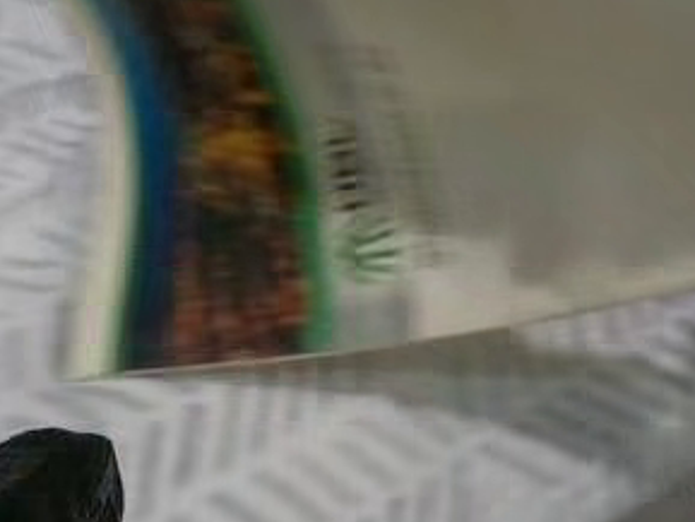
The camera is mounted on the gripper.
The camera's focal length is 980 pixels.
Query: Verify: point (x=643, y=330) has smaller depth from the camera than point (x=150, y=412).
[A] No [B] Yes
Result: A
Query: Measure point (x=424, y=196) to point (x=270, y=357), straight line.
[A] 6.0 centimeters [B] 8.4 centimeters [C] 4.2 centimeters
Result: B
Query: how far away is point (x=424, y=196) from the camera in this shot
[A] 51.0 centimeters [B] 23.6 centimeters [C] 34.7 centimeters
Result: C
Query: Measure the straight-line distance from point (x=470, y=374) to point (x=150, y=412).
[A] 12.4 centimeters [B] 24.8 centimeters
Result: A
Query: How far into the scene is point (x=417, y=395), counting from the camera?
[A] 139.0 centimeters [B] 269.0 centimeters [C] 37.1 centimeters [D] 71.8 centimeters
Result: C
